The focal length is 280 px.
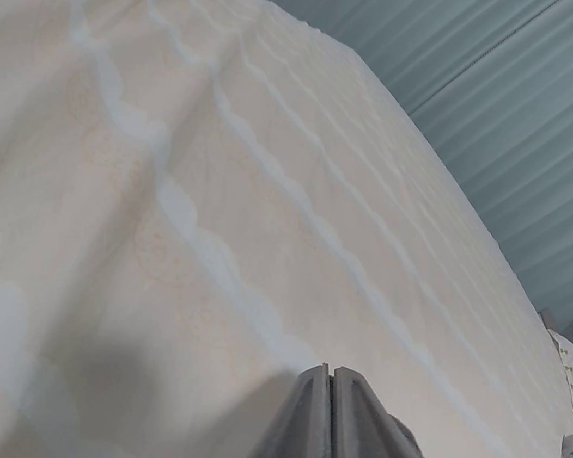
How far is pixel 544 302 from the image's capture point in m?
1.12

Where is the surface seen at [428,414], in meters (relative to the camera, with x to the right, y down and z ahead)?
(0.084, 0.115, 0.139)

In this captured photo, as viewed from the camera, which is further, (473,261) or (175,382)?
(473,261)

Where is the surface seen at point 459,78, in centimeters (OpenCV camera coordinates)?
(74.2, -67.4, 100.4)

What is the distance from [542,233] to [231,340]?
1.56 m

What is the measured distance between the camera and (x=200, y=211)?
118mm

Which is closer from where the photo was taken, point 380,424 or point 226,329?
point 380,424

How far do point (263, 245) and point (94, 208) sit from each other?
7.2 centimetres

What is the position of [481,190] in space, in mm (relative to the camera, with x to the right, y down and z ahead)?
(911, -188, 1129)

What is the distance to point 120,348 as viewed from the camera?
72 millimetres

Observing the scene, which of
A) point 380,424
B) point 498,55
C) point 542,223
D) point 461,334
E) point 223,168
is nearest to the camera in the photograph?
point 380,424

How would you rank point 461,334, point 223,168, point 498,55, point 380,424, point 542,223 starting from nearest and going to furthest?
point 380,424, point 223,168, point 461,334, point 498,55, point 542,223

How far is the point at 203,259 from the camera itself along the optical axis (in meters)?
0.11

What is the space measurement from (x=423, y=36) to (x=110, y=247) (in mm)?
1431

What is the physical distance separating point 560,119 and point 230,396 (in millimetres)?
1502

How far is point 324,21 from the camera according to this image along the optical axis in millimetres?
1209

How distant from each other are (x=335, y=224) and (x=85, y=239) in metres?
0.14

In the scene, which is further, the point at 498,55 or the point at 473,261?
the point at 498,55

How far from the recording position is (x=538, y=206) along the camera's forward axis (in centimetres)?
100.1

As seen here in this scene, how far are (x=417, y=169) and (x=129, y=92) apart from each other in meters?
0.48

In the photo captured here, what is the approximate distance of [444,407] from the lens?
0.15 m

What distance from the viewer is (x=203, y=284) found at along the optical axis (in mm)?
102

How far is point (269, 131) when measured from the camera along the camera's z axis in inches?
7.45
